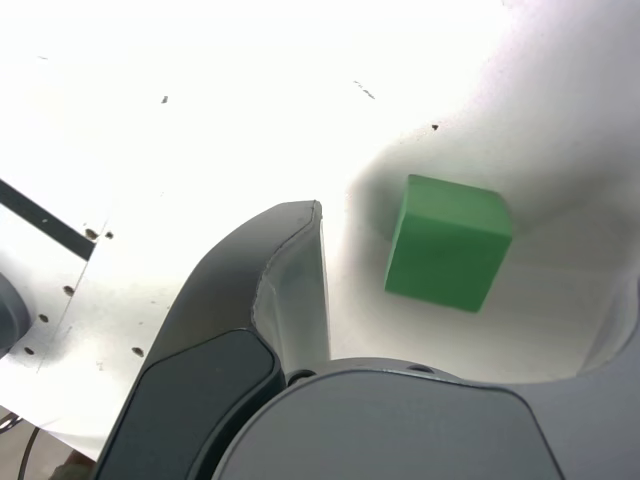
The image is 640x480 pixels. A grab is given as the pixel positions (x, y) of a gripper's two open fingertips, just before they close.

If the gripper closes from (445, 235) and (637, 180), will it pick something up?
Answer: No

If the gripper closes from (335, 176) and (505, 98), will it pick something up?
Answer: No

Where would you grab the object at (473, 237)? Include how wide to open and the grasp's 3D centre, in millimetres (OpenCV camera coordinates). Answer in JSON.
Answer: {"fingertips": [[373, 211], [511, 246]], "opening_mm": 63, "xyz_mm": [56, -5, 175]}

